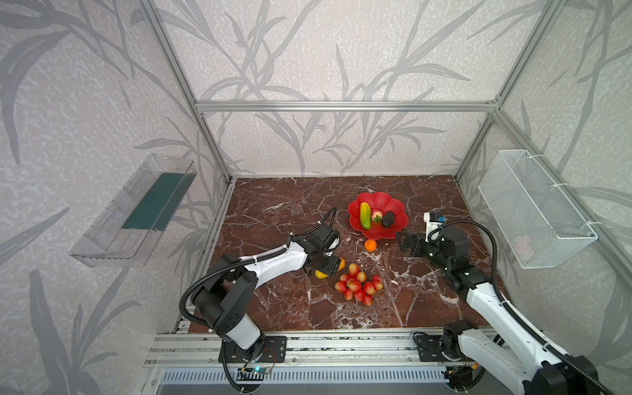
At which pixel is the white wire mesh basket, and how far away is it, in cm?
(536, 231), 78.8 cm
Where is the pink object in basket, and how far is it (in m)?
(521, 246), 0.753 m
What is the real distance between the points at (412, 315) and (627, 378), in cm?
49.5
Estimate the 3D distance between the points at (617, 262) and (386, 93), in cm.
81.5
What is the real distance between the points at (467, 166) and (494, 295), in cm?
81.0
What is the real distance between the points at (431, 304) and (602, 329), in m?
0.42
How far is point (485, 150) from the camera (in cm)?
108.4
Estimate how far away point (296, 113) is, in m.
1.01
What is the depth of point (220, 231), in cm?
103.9
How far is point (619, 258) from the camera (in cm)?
55.3
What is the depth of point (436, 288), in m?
0.88
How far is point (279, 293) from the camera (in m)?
0.87
